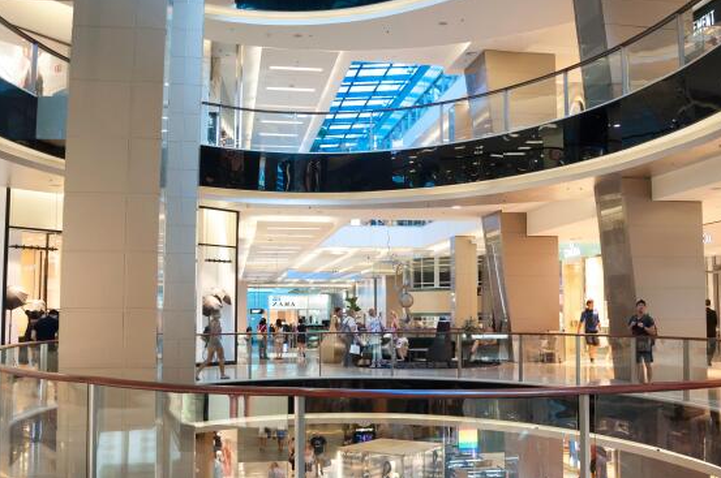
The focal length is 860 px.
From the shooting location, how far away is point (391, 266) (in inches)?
1775

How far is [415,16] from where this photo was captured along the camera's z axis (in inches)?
711

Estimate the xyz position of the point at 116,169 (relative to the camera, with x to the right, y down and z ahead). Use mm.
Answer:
(-2078, -594, 7494)

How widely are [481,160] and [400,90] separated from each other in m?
17.6

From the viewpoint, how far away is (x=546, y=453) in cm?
554

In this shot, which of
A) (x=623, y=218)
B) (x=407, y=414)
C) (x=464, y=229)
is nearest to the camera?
(x=407, y=414)

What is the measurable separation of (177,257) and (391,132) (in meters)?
8.07

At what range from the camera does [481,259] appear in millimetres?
36562

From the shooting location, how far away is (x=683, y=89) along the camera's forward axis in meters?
11.9

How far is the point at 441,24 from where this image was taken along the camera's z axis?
18561mm

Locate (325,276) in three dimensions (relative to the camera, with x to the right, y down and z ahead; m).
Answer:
(-2.43, 2.63, 60.61)

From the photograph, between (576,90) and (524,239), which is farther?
(524,239)

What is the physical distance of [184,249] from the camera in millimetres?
13214

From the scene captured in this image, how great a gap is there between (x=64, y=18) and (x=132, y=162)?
13.7 meters

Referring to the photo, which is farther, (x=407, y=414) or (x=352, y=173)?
(x=352, y=173)

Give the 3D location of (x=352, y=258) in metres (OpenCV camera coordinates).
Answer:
(-0.36, 0.94, 41.67)

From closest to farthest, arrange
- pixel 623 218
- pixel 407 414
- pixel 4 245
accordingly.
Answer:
pixel 407 414
pixel 623 218
pixel 4 245

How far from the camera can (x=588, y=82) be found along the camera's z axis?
1462 cm

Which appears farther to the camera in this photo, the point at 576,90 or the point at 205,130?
the point at 205,130

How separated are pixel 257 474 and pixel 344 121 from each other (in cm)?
3478

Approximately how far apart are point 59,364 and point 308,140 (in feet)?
49.5

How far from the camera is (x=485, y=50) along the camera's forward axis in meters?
23.3

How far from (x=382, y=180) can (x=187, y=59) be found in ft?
22.8
